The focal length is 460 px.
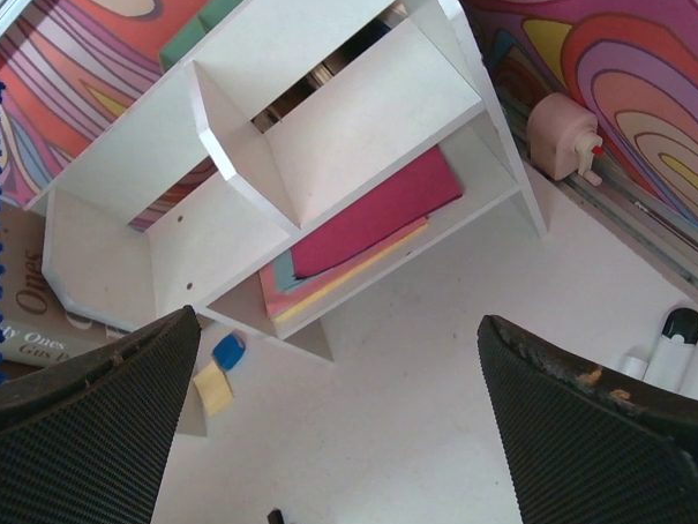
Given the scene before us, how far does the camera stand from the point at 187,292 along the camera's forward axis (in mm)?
449

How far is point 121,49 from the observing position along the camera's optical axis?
25.90 inches

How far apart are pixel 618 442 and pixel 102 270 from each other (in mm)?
451

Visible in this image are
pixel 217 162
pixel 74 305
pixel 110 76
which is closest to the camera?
pixel 217 162

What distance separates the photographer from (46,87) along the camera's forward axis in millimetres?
651

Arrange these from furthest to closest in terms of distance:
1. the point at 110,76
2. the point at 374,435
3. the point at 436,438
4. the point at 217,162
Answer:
the point at 110,76 → the point at 374,435 → the point at 436,438 → the point at 217,162

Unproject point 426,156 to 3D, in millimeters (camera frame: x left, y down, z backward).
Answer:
(-86, -117, -510)

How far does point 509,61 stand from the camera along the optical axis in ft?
1.980

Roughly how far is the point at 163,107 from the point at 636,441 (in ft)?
1.446

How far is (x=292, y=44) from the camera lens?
0.411 m

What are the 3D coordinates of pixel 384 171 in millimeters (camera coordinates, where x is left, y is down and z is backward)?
(-30, -75, -382)

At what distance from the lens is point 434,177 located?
1.620 feet

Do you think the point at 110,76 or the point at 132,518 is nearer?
the point at 132,518

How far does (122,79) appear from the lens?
0.687m

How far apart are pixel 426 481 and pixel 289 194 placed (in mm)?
346

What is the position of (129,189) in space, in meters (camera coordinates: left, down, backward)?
(0.228, -0.075, -0.471)

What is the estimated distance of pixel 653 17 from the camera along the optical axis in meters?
0.334

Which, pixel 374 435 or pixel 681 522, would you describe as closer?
pixel 681 522

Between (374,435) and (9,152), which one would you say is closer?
(374,435)

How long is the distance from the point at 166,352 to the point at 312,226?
0.952 feet

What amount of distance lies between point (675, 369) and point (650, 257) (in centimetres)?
12.3

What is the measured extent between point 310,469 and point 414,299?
25.6 cm

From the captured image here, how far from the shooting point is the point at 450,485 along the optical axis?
488 mm
